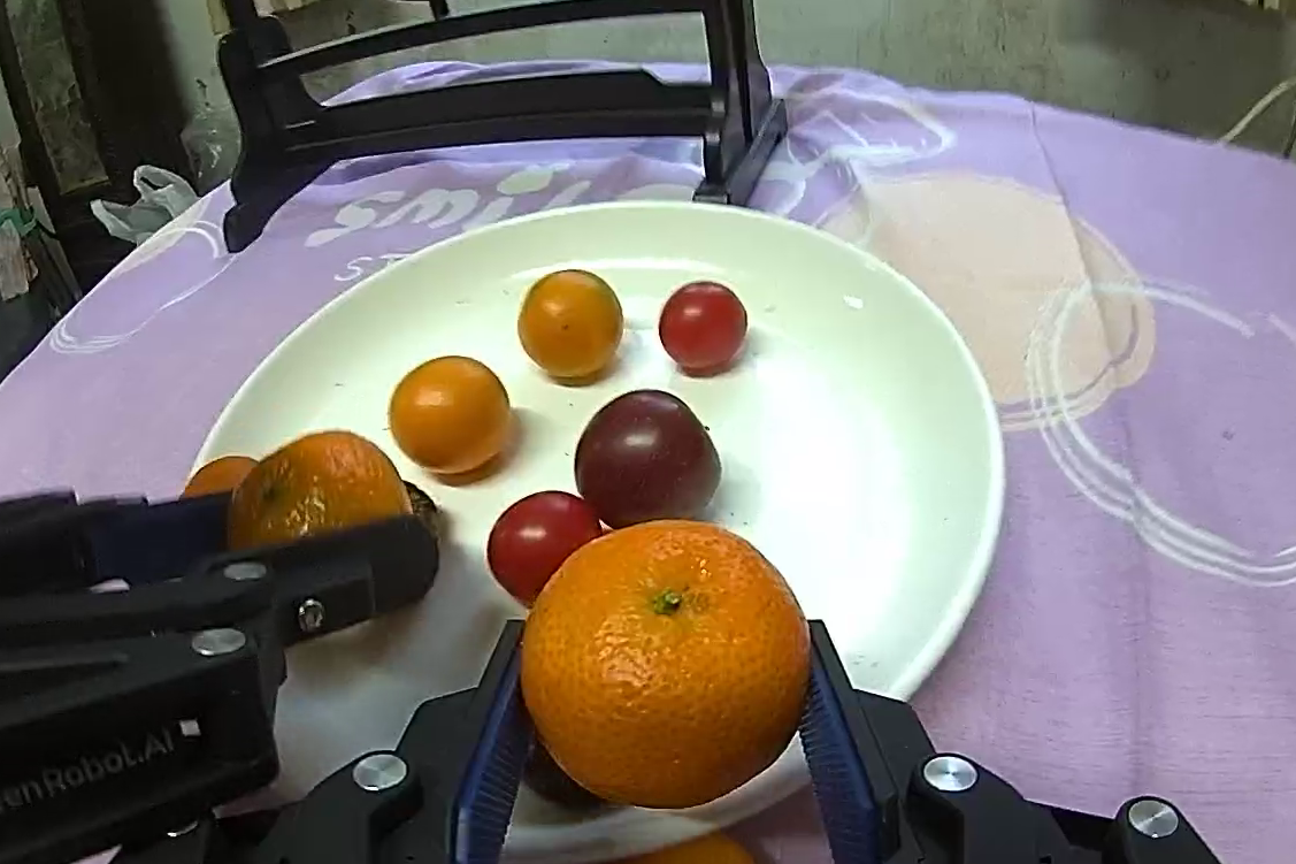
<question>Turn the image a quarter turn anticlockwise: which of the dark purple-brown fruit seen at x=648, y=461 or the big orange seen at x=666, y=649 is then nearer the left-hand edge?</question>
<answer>the dark purple-brown fruit</answer>
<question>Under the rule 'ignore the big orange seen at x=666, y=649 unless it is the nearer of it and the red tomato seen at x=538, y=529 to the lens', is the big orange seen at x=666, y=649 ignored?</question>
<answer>no</answer>
